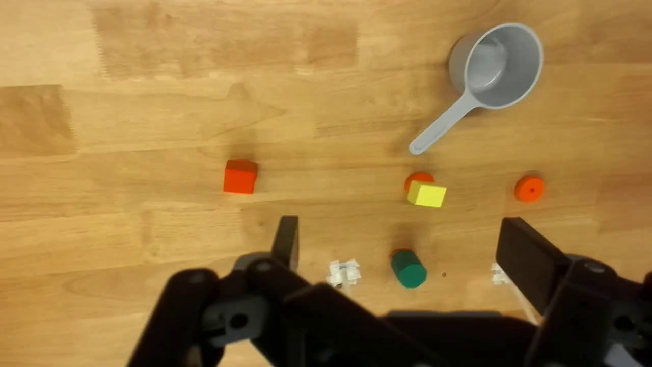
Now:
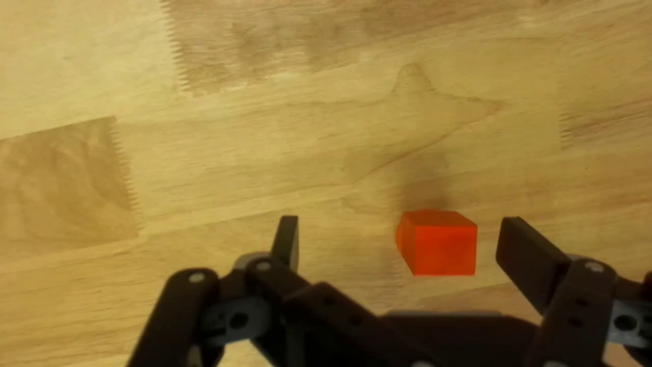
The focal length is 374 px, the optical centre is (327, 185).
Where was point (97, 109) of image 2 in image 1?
[50, 79]
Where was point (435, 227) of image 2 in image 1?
[233, 171]
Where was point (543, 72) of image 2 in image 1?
[307, 97]
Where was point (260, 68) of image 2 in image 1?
[152, 71]
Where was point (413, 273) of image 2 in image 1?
[223, 190]
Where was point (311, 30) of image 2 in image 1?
[183, 55]
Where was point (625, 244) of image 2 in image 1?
[341, 187]
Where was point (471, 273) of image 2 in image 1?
[252, 193]
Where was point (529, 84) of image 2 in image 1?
[300, 103]
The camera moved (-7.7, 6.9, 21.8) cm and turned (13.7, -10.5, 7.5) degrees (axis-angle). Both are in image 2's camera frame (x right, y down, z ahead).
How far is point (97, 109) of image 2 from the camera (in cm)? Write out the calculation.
Same point in image 1: (50, 79)
Lens distortion: small
Corrected for the turn = (50, 79) rotated by (-13.7, 10.5, -7.5) degrees = (145, 205)
Parallax in y = 205 − 109 = 96 px
Pixels from centre = 205 − 185 = 20 px
Depth = (focal length × move down − pixels from centre × move ahead) / parallax = (374 × 6.9 − 20 × 21.8) / 96 = (2580.6 − 436) / 96 = 2144.6 / 96 = 22.3 cm
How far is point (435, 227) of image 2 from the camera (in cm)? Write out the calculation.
Same point in image 1: (233, 171)
Lens distortion: small
Corrected for the turn = (233, 171) rotated by (-13.7, 10.5, -7.5) degrees = (307, 269)
Parallax in x = 307 − 435 = -128 px
Pixels from centre = 307 − 327 = -20 px
Depth = (focal length × move right − pixels from centre × move ahead) / parallax = (374 × (-7.7) − (-20) × 21.8) / (-128) = (-2879.8 − (-436)) / (-128) = -2443.8 / (-128) = 19.1 cm
